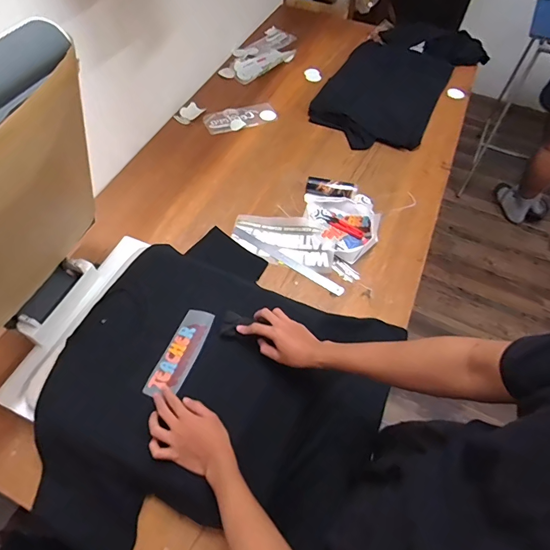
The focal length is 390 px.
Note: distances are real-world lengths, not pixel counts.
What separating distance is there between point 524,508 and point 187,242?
2.862ft

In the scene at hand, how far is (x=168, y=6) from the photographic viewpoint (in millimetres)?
1237

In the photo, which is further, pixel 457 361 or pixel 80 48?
pixel 80 48

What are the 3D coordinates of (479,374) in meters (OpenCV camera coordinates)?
(0.242, 0.117, 0.464)

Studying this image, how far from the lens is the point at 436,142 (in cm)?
126.8

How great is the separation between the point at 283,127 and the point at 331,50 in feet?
1.390

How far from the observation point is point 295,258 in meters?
0.989

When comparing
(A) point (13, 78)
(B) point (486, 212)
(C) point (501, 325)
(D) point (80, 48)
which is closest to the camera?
(A) point (13, 78)

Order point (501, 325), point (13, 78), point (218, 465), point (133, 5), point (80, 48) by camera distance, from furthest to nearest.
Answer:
point (501, 325), point (133, 5), point (80, 48), point (218, 465), point (13, 78)

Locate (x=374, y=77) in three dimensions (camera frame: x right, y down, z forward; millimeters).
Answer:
(346, -688, 1344)

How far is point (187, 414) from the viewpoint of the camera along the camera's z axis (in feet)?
2.093

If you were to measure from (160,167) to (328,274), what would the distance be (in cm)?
61.0

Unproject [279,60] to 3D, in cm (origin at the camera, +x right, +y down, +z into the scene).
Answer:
(1.5, -81.2, 145.1)

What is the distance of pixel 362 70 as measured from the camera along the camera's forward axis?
4.416ft

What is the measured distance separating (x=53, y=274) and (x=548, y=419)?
869 mm

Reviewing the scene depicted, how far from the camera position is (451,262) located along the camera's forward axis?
1.980 meters

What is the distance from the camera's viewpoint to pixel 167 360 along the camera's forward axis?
72.1 cm

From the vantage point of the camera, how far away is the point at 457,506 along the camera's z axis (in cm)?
35.0

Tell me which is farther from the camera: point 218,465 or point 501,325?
point 501,325

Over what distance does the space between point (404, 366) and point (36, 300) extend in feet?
2.383

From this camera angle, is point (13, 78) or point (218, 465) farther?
point (218, 465)

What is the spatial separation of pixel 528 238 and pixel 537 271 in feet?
0.688

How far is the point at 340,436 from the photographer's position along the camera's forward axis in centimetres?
74.2
